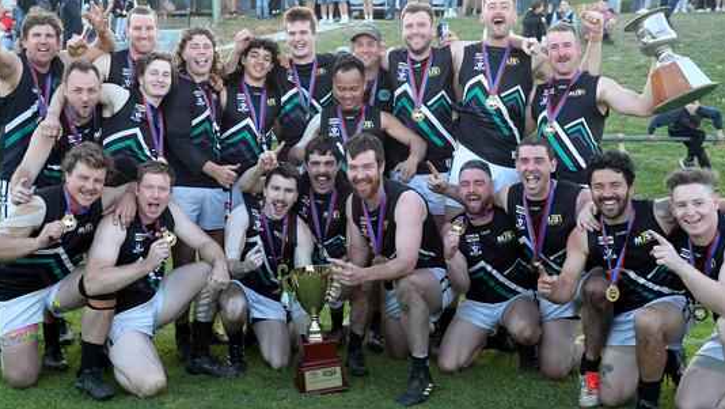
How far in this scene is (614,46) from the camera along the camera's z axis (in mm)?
18105

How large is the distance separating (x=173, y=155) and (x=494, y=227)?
209 centimetres

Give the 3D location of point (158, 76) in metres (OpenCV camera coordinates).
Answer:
(-1.24, -0.78, 5.93)

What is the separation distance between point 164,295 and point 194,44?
1.60 m

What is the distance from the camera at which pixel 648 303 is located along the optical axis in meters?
5.20

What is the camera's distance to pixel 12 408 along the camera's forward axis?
5203 mm

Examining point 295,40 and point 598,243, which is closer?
point 598,243

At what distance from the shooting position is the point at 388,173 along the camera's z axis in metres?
6.48

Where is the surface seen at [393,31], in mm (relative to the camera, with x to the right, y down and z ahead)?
(579, -3265, 18297)

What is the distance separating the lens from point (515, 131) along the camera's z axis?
246 inches

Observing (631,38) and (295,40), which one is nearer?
(295,40)

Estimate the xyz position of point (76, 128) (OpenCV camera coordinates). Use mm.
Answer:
(-1725, -459, 5895)

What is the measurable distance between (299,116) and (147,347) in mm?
1827

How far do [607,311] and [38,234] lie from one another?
317 centimetres

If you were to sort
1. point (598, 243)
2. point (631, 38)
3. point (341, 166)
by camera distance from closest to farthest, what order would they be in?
point (598, 243) → point (341, 166) → point (631, 38)

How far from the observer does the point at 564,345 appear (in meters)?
5.59

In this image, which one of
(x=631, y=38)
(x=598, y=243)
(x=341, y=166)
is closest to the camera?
(x=598, y=243)

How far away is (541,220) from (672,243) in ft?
2.72

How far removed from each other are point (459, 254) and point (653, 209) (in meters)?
1.23

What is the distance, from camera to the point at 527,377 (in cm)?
566

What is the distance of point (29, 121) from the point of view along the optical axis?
6093 millimetres

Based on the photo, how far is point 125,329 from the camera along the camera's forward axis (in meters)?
5.55
